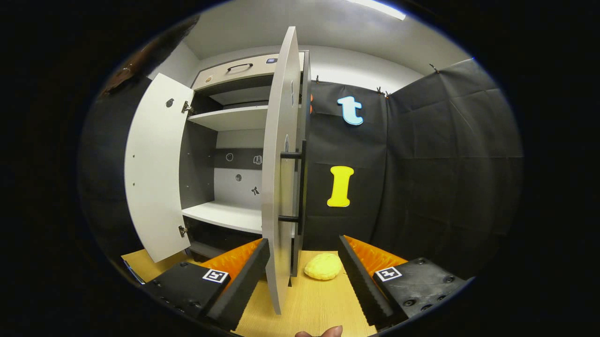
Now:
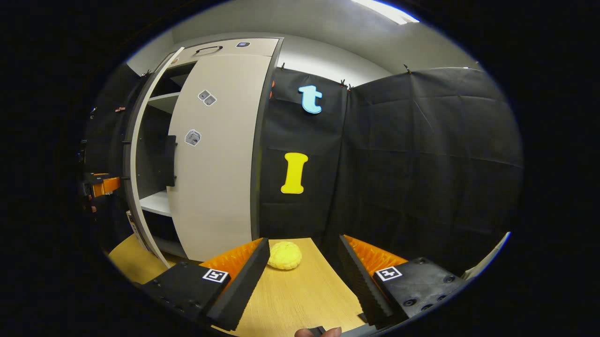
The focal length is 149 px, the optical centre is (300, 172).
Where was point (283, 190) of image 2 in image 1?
[329, 203]
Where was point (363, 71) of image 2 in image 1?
[396, 76]
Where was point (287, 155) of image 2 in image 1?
[333, 169]
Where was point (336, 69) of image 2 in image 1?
[371, 77]
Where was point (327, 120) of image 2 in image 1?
[370, 131]
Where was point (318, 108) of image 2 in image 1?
[360, 119]
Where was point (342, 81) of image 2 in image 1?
[378, 89]
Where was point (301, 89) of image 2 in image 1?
[339, 101]
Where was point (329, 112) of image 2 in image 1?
[371, 122]
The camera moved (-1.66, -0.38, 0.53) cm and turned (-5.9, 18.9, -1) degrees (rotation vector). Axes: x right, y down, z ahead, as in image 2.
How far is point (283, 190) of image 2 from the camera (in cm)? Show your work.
Same point in image 1: (329, 203)
Lens distortion: small
With the camera's turn undone = (329, 203) rotated by (5.9, -18.9, 1) degrees = (279, 187)
Parallax in x = 279 - 283 = -4 px, too small to triangulate
Depth by eye ≈ 101.2 cm
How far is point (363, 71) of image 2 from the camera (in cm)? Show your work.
Same point in image 1: (396, 76)
Lens distortion: too large to triangulate
Depth by eye ≈ 129.5 cm
